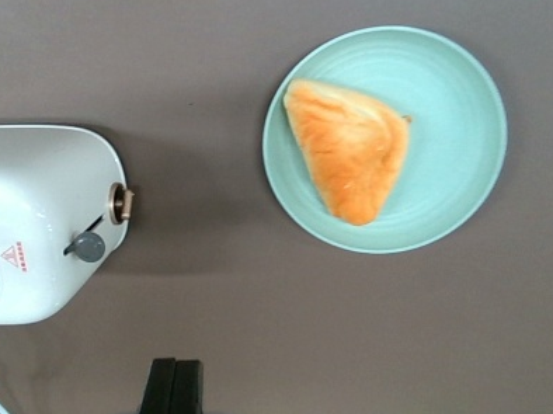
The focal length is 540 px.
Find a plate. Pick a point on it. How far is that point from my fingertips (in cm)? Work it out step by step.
Where the fingertips would meet: pixel (181, 376), depth ~ 15.5 cm
Plate: pixel (413, 69), depth ~ 45.3 cm
Forward = object depth - fingertip depth = 45.3 - 15.5 = 29.8 cm
Right of the fingertips ~ 17.6 cm
Down from the fingertips ~ -15.5 cm
Distance = sqrt(forward**2 + right**2 + down**2) = sqrt(29.8**2 + 17.6**2 + (-15.5)**2) = 37.9 cm
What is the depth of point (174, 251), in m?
0.56
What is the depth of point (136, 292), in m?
0.58
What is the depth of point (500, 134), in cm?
45.0
